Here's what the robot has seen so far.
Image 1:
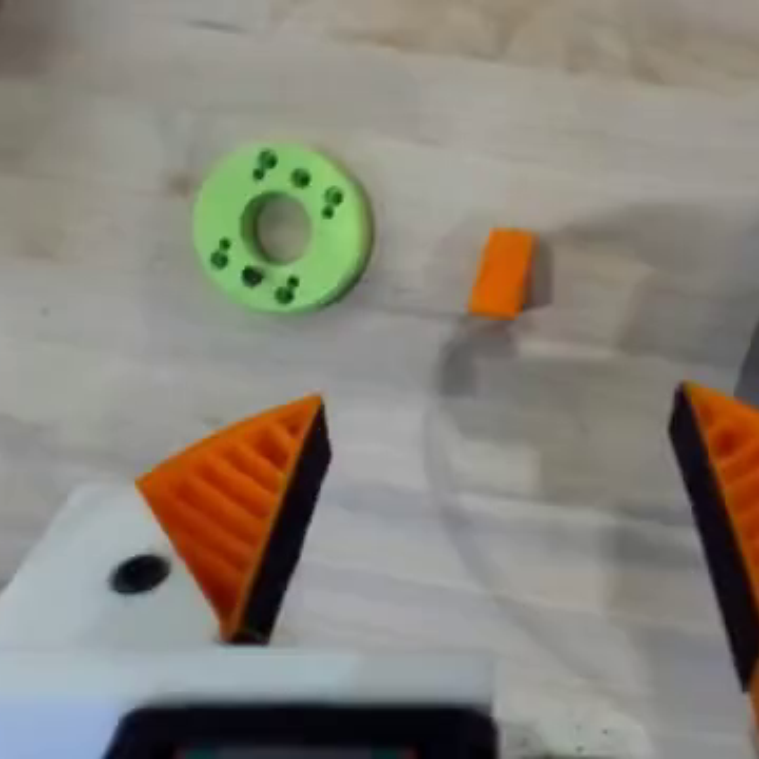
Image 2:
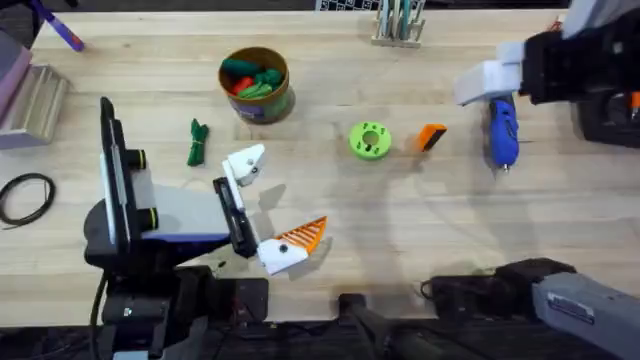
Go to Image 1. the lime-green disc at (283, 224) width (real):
91 millimetres
